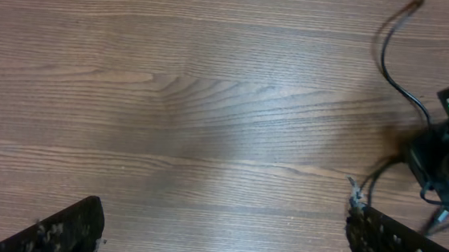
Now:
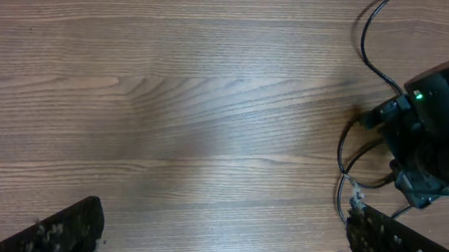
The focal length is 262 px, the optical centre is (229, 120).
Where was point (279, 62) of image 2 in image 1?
[312, 72]
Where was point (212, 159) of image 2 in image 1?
[236, 163]
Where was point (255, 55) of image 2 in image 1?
[289, 63]
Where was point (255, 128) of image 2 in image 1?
[282, 136]
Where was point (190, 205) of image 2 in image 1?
[210, 207]
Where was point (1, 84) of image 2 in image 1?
[45, 72]
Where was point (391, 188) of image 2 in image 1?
[420, 212]
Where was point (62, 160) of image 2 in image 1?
[93, 148]
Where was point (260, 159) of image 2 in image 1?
[284, 168]
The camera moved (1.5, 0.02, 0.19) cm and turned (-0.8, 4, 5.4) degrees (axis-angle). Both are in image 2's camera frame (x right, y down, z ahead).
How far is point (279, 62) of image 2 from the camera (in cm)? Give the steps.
Same point in image 1: (312, 72)
Lens distortion: small
Corrected for the turn = (312, 72) rotated by (0.8, -4, -5.4) degrees = (288, 63)
Parallax in x = 288 - 279 = 9 px, too small to triangulate
Depth ≈ 41.3 cm
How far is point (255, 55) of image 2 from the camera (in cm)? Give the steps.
Same point in image 1: (289, 63)
Lens distortion: small
Corrected for the turn = (289, 63) rotated by (0.8, -4, -5.4) degrees = (264, 55)
Parallax in x = 264 - 255 = 9 px, too small to triangulate
Depth ≈ 40.9 cm
